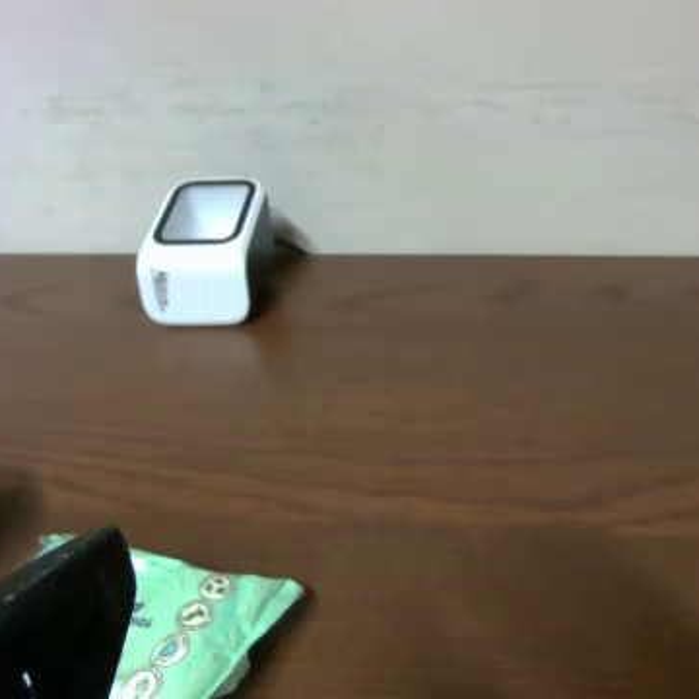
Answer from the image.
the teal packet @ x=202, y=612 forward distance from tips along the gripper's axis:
4.4 inches
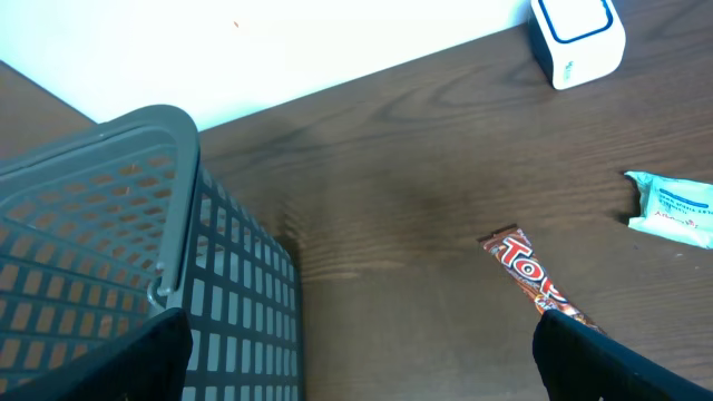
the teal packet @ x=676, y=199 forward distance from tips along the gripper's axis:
10.8 inches
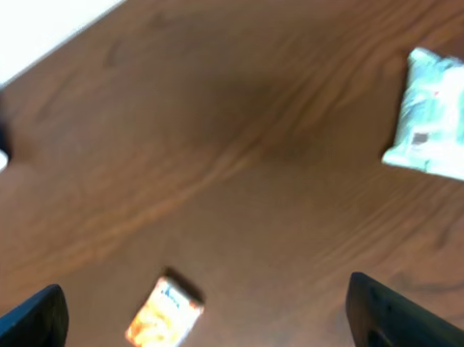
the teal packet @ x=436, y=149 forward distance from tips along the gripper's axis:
9.7 inches
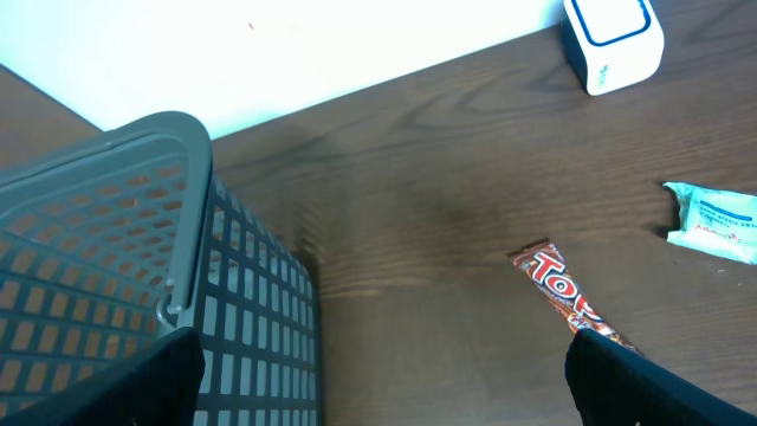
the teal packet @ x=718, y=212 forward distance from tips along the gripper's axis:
10.8 inches
